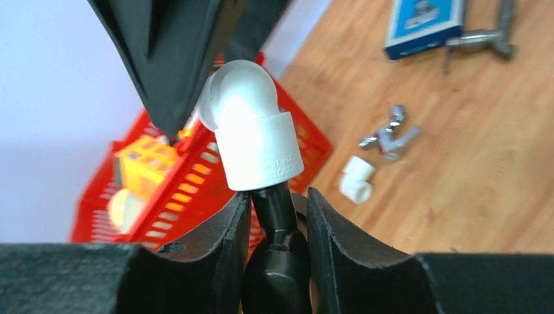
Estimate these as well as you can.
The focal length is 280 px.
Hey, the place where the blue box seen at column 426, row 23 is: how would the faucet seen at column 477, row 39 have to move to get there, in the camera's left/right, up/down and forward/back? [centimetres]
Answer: left 4 centimeters; up 5 centimeters; forward 6 centimeters
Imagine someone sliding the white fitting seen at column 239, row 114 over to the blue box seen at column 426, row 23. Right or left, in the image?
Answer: right
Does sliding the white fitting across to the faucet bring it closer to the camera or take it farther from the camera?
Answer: farther
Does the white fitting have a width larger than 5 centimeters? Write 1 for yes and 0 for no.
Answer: 0
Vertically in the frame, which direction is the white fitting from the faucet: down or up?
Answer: down
